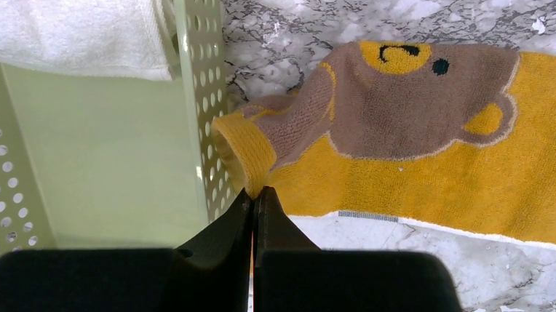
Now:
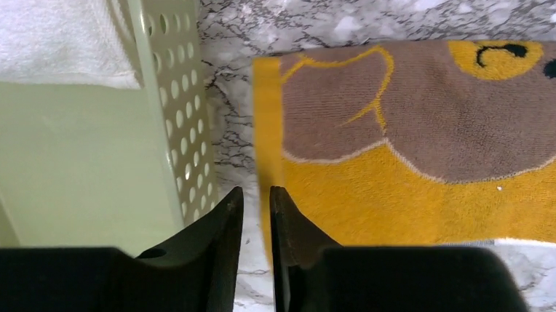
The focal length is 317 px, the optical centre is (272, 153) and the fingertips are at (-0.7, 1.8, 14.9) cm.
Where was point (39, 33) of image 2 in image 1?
[96, 29]
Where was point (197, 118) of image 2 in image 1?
[219, 109]
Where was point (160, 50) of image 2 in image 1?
[193, 44]
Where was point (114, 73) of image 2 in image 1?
[151, 66]
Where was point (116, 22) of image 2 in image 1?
[158, 20]
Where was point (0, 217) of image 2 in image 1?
[40, 213]
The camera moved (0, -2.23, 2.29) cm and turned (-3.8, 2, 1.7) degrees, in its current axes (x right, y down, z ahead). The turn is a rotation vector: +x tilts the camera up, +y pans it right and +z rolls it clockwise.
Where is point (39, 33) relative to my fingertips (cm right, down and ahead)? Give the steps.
In image 1: (96, 29)
Lens distortion: small
With the camera's turn undone = (96, 29) rotated by (3.8, -2, -1.7) degrees = (72, 7)
Parallax in x = 72 − 39 = 33 px
Pixels from centre = 72 − 272 = -200 px
Depth = (focal length × move right − pixels from centre × move ahead) ÷ parallax = (317 × 0 − (-200) × 2.29) ÷ 33 = (0 − (-458)) ÷ 33 = 458 ÷ 33 = 13.9 cm
Right of the camera ≈ -10.4 cm
Down from the camera ≈ -5.3 cm
Offset = (right, down, depth) − fingertips = (-10.4, -5.3, 13.9) − (-0.7, 1.8, 14.9) = (-9.7, -7.1, -1.0) cm
Would closing now pinch that exact spot? no
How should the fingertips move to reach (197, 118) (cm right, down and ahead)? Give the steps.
In image 1: (219, 109)
Lens distortion: small
With the camera's turn undone = (219, 109) rotated by (3.8, -2, -1.7) degrees = (205, 89)
Parallax in y = 89 − 118 = -29 px
Pixels from centre = 89 − 153 = -64 px
Depth = (focal length × move down − pixels from centre × move ahead) ÷ parallax = (317 × (-2.23) − (-64) × 2.29) ÷ (-29) = (-706.91 − (-146.56)) ÷ (-29) = -560.35 ÷ (-29) = 19.3 cm
Right of the camera = (x − centre x) × depth ÷ focal length = (197 − 272) × 19.3 ÷ 317 = -4.6 cm
Down from the camera = (y − centre y) × depth ÷ focal length = (118 − 153) × 19.3 ÷ 317 = -2.1 cm
Offset = (right, down, depth) − fingertips = (-4.6, -2.1, 19.3) − (-0.7, 1.8, 14.9) = (-3.9, -3.9, 4.4) cm
Would closing now pinch that exact spot? no
